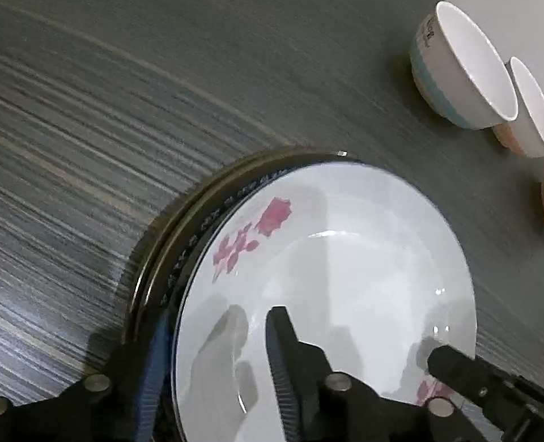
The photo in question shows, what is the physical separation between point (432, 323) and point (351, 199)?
4.10 inches

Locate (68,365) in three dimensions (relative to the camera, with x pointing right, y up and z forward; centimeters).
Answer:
(-9.3, -6.9, 13.6)

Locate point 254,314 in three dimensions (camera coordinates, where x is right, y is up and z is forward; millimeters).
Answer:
(-7, -43, 158)

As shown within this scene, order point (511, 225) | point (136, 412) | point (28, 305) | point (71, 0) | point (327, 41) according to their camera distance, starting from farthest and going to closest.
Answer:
1. point (511, 225)
2. point (327, 41)
3. point (71, 0)
4. point (28, 305)
5. point (136, 412)

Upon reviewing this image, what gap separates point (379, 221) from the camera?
0.191 metres

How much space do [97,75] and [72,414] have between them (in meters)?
0.175

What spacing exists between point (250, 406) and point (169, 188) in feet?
0.372

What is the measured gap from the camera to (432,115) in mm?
277

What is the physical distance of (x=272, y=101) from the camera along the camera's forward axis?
0.689ft

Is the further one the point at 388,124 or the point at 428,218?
the point at 388,124

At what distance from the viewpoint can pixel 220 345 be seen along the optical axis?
0.142m

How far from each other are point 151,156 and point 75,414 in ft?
0.456

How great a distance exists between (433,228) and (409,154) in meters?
0.074

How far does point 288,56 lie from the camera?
22.4cm

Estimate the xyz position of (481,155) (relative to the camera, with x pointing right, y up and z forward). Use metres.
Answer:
(0.209, 0.062, 0.300)

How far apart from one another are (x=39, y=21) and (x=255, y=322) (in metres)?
0.219

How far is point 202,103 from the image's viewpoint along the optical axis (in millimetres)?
190

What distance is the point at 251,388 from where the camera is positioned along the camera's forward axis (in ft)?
0.485

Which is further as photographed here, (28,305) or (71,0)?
(71,0)

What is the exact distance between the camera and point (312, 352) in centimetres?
9.7

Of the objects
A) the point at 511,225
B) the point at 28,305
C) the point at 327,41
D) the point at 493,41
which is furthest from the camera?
the point at 493,41

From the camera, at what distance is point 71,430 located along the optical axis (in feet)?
0.175

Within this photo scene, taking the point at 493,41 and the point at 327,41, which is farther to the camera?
the point at 493,41
